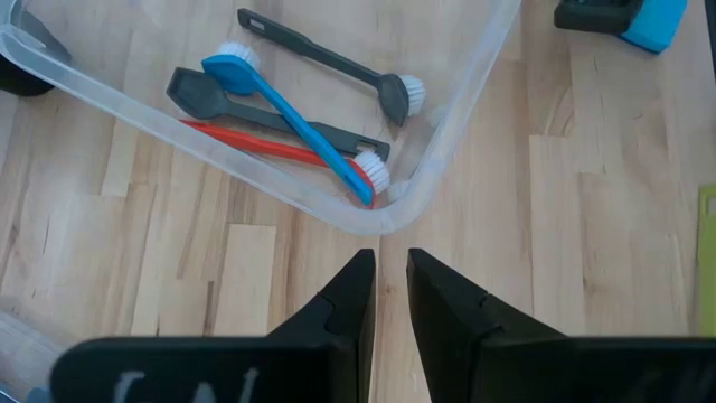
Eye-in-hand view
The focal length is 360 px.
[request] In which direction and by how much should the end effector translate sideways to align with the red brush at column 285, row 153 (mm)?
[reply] For the red brush at column 285, row 153: 77 mm left.
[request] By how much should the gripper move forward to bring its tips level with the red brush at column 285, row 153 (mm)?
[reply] 220 mm ahead.
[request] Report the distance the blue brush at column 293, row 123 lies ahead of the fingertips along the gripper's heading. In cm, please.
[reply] It's 22.0 cm.
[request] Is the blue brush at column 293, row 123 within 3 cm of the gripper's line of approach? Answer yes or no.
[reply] No.
